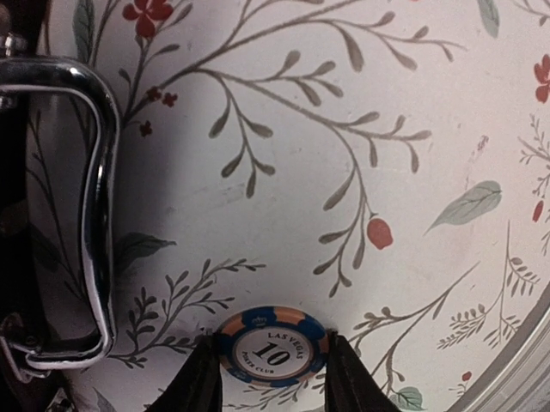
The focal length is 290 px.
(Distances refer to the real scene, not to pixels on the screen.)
Q1. distance from the point at (195, 262) to the point at (248, 74)?
A1. Approximately 5.5 centimetres

Q2. Looking at this photo, what's the depth of the point at (459, 136)?
A2. Approximately 7.3 centimetres

Q3. Between the point at (248, 74) and the point at (138, 308), what's closest to the camera?
A3. The point at (248, 74)

Q4. Please estimate how far the point at (459, 136) lies from the point at (122, 28).
A4. Approximately 10.1 centimetres

Q5. What depth would a depth sensor at the camera report for the point at (195, 262)?
A5. Approximately 8.5 centimetres

Q6. Depth reading at the point at (69, 290)?
A6. Approximately 8.9 centimetres

